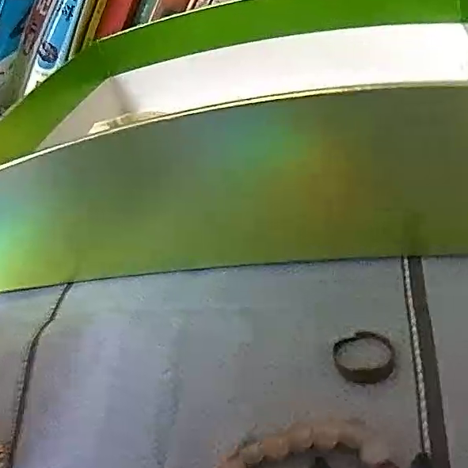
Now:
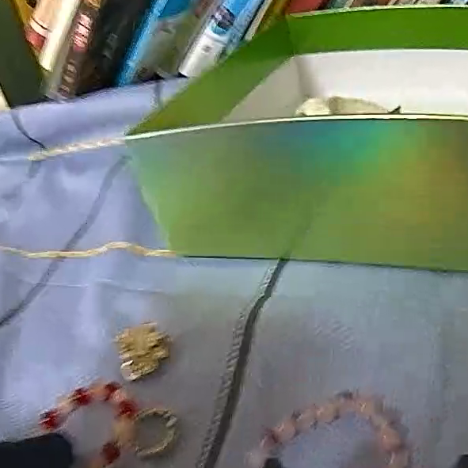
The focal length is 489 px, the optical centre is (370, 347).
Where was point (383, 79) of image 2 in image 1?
[191, 85]
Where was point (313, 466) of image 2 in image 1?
out of view
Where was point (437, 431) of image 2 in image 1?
[175, 435]
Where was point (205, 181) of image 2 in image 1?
out of view
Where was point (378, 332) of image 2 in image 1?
[133, 341]
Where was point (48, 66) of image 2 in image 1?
out of view
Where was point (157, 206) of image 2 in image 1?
out of view
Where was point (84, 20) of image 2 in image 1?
out of view
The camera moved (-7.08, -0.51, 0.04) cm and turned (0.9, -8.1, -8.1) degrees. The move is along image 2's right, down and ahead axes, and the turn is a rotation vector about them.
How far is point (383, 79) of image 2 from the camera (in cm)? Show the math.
Same point in image 1: (191, 85)
Lens distortion: too large to triangulate
Estimated depth ≈ 32.6 cm
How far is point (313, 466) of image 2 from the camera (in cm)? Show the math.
Same point in image 1: out of view, so can't triangulate
Estimated depth ≈ 15.9 cm
